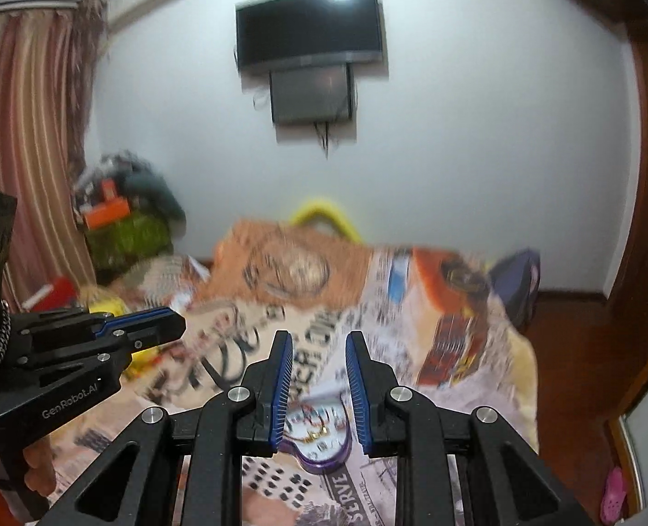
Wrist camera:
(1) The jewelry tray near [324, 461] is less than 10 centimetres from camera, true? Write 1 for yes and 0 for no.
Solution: 0
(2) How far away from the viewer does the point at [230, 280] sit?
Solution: 69.0 centimetres.
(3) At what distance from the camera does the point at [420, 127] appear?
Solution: 122.2 centimetres.
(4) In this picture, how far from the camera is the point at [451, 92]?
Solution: 110.2 centimetres.
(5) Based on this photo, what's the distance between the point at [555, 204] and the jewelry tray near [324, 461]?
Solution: 172.2 centimetres.
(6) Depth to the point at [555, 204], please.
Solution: 120.0 centimetres.
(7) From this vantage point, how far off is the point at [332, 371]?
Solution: 39.4 centimetres.
